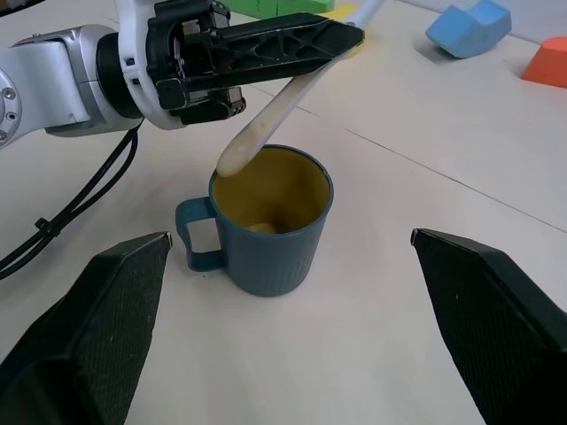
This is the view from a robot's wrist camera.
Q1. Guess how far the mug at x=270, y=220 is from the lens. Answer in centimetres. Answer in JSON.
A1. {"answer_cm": 28.8}

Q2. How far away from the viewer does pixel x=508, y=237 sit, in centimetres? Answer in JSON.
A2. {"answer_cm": 32.4}

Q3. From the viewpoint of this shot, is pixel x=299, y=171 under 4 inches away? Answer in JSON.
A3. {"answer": false}

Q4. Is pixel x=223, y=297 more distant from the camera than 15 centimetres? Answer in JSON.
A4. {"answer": true}

